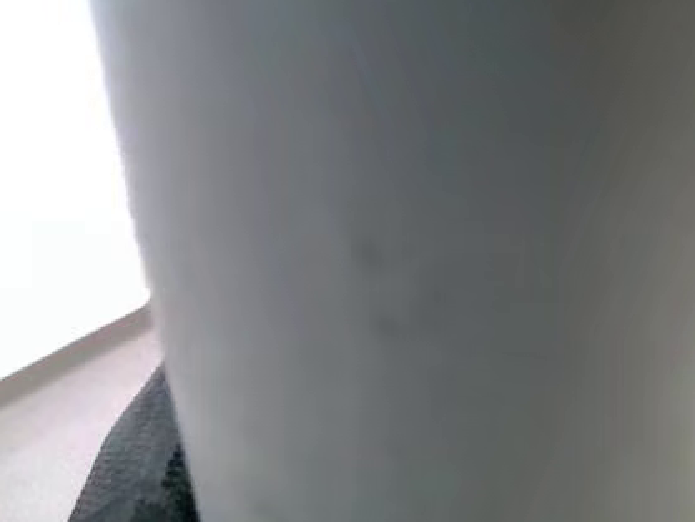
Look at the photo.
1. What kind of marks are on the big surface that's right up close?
A few faint dark smudges.
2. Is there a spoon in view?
No, no spoon visible.
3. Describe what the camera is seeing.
A blurry, smooth grey surface fills most of the frame up close, with a bright white area, a pale surface and a bit of dark textured material along the left side.
4. Estimate the distance from the camera to pixel 265,163. Tell me briefly.
Around 5.2 centimeters.
5. Based on this photo, what's the distance between the point seen at 468,210 and pixel 137,403? Tell me briefly.
The distance is about 5.3 centimeters.
